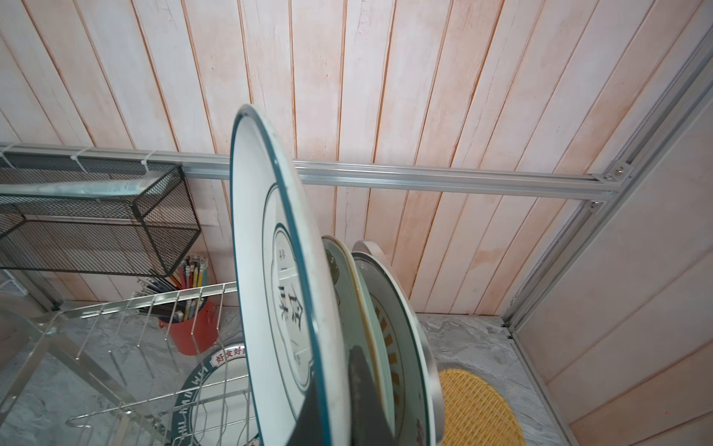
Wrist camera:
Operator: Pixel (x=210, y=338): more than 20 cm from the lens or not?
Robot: Yep
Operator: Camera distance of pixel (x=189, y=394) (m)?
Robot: 0.473 m
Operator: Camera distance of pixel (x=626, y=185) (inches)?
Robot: 16.4 in
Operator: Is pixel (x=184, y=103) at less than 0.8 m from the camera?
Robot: Yep
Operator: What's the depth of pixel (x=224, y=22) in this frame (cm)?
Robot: 34.5 cm
